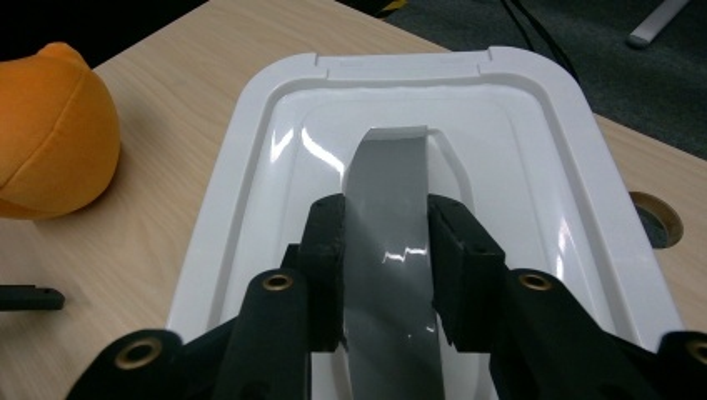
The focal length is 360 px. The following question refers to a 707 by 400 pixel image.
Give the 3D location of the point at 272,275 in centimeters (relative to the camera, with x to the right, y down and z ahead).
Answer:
(-1.6, 1.5, 7.4)

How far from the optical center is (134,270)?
11.21 inches

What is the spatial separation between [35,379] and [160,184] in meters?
0.165

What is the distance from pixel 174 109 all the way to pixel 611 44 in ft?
5.094

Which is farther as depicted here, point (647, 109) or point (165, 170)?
point (647, 109)

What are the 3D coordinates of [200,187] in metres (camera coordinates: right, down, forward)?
(-0.135, -0.011, 0.322)

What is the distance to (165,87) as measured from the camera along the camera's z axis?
15.65 inches

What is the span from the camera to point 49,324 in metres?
0.268

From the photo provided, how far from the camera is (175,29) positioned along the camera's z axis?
1.503 feet

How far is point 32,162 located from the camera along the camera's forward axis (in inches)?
9.70

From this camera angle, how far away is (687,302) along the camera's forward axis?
24.3 centimetres

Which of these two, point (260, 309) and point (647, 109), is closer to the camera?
point (260, 309)

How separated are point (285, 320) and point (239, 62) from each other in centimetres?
41.1

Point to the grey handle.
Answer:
(392, 207)

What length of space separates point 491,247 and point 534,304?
16mm

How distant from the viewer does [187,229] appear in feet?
0.987

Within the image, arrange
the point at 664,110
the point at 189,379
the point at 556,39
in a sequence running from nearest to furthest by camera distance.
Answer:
1. the point at 189,379
2. the point at 664,110
3. the point at 556,39

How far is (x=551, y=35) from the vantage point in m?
1.375

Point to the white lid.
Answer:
[250, 167]
